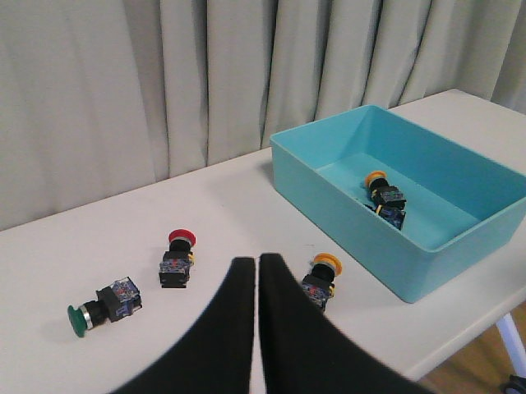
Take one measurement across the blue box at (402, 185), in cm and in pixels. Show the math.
Physical size ≈ 31.1 cm
Endpoints: (326, 118), (484, 256)
Apparent size = √((484 − 326)² + (256 − 118)²) = 210 px
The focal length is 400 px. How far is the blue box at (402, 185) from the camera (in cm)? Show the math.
Distance from the camera = focal length × physical size / apparent size = 400 × 31.1 / 210 = 59.2 cm
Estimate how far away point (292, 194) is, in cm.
64.5
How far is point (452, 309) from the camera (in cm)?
49.8
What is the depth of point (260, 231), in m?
0.61
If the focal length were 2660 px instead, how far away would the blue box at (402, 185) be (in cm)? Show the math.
Distance from the camera = focal length × physical size / apparent size = 2660 × 31.1 / 210 = 393.9 cm
